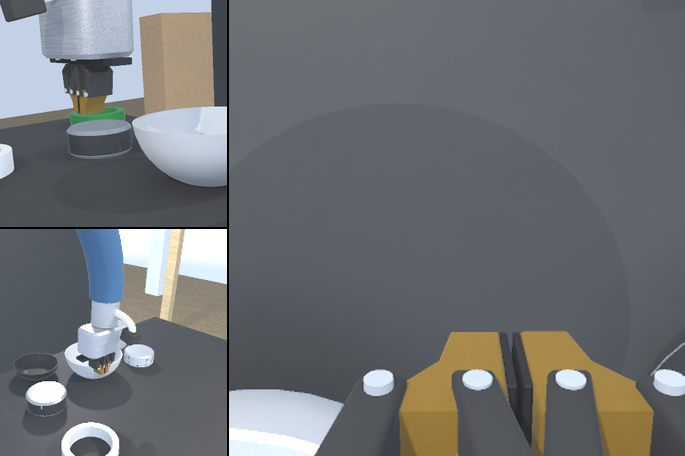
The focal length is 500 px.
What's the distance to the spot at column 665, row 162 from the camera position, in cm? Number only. 16.3
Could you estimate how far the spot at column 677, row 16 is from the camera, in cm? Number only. 15.0
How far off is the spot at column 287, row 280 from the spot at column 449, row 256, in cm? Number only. 5.5
